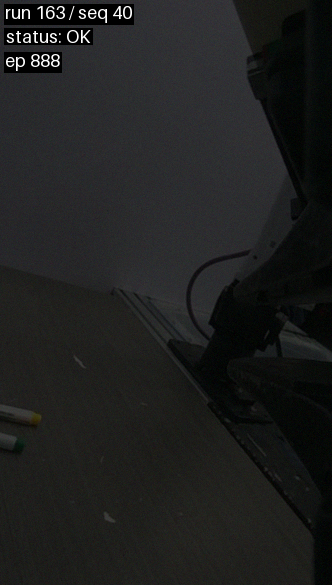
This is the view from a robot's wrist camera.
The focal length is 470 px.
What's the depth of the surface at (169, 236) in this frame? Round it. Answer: I'd estimate 87 centimetres.
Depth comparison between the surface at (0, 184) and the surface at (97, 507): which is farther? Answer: It's the surface at (0, 184).
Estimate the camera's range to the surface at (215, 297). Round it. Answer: That's 96 centimetres.
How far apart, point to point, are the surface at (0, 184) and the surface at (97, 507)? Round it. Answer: Just about 54 centimetres.
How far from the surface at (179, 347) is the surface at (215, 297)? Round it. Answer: Roughly 29 centimetres in a straight line.
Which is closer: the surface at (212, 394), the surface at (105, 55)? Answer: That would be the surface at (212, 394).
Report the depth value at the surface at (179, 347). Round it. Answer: 69 centimetres, roughly.
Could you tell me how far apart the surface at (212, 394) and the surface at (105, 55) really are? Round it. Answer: About 52 centimetres.
